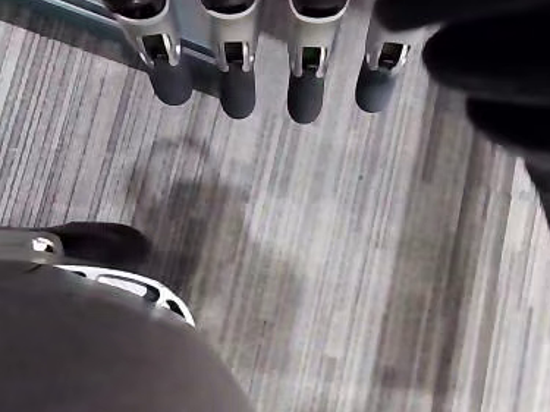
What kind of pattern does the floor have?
The floor is covered in thin, streaky parallel lines in lighter and darker shades.
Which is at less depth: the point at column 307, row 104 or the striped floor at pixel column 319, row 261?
The point at column 307, row 104 sits closer.
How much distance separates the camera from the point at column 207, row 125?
The depth is 62.8 cm.
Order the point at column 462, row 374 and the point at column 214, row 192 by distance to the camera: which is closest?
The nearer one is the point at column 214, row 192.
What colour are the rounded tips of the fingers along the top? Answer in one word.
Black
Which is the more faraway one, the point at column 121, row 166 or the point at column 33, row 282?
The point at column 121, row 166 sits farther back.
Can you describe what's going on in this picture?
The view looks down at a streaky grey floor, with a row of four robot fingers with dark rounded tips reaching in from the top. More dark, blurry parts show at the upper right, and a large dark rounded shape with a white slotted piece beside it fills the lower left. Soft shadows fall across the floor.
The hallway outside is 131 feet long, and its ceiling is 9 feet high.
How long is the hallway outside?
The hallway outside is 131 feet long.
